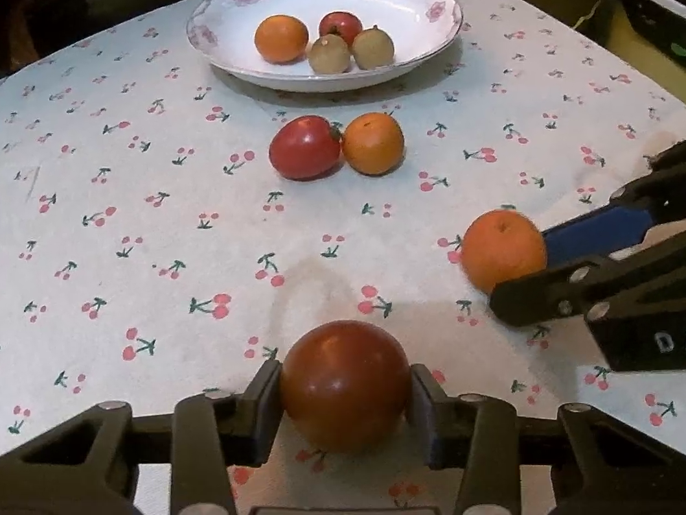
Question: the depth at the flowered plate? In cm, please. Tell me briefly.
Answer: Somewhere near 32.8 cm.

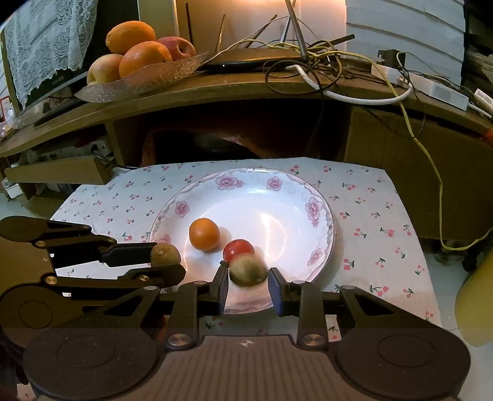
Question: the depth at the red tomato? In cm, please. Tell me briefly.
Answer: Somewhere near 20.3 cm.

